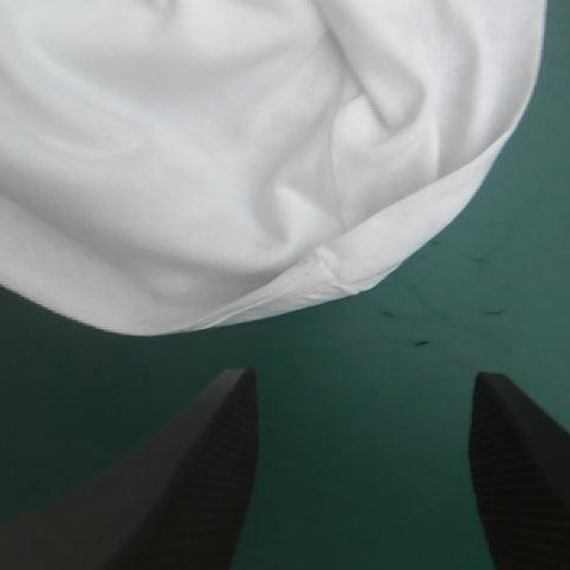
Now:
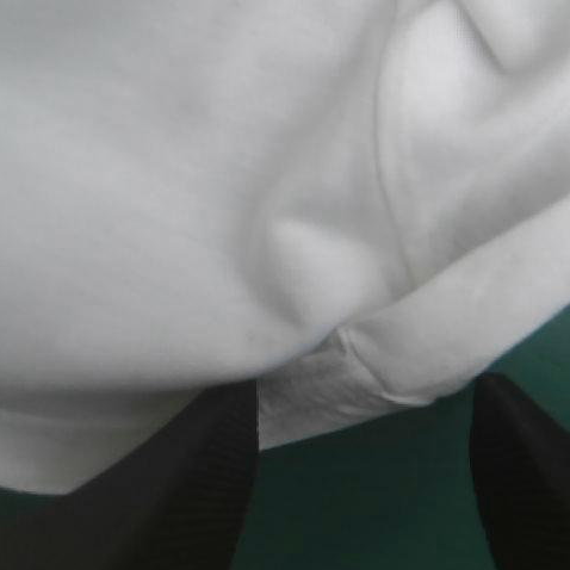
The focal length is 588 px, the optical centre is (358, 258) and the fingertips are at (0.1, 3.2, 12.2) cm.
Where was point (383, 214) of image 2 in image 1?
[332, 186]
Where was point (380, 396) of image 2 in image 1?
[335, 286]
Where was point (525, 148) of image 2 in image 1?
[399, 161]
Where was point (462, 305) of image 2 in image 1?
[380, 234]
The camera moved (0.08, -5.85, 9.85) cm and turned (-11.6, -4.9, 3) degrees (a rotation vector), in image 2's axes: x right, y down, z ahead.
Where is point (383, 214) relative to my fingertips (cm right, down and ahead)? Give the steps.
In image 1: (332, 186)
Lens distortion: small
With the camera's turn undone = (332, 186) rotated by (11.6, 4.9, -3) degrees = (375, 61)
Shift in y = 61 − 214 = -153 px
Pixels from centre = 61 − 258 = -197 px
Depth = (focal length × move down − pixels from centre × move ahead) / shift = (588 × (-5.85) − (-197) × 9.85) / (-153) = (-3439.8 − (-1940.45)) / (-153) = -1499.35 / (-153) = 9.8 cm
Right of the camera = (x − centre x) × depth / focal length = (383 − 358) × 9.8 / 588 = 0.4 cm
Down from the camera = (y − centre y) × depth / focal length = (214 − 258) × 9.8 / 588 = -0.7 cm
Offset = (right, down, depth) − fingertips = (0.4, -0.7, 9.8) − (0.1, 3.2, 12.2) = (0.3, -3.9, -2.4) cm
Between the fingers? no
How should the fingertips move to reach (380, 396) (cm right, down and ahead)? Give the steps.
In image 1: (335, 286)
Lens distortion: small
With the camera's turn undone = (335, 286) rotated by (11.6, 4.9, -3) degrees = (384, 166)
Shift in y = 166 − 396 = -230 px
Pixels from centre = 166 − 258 = -92 px
Depth = (focal length × move down − pixels from centre × move ahead) / shift = (588 × (-5.85) − (-92) × 9.85) / (-230) = (-3439.8 − (-906.2)) / (-230) = -2533.6 / (-230) = 11.0 cm
Right of the camera = (x − centre x) × depth / focal length = (380 − 358) × 11.0 / 588 = 0.4 cm
Down from the camera = (y − centre y) × depth / focal length = (396 − 258) × 11.0 / 588 = 2.6 cm
Offset = (right, down, depth) − fingertips = (0.4, 2.6, 11.0) − (0.1, 3.2, 12.2) = (0.3, -0.6, -1.2) cm
Between the fingers? maybe
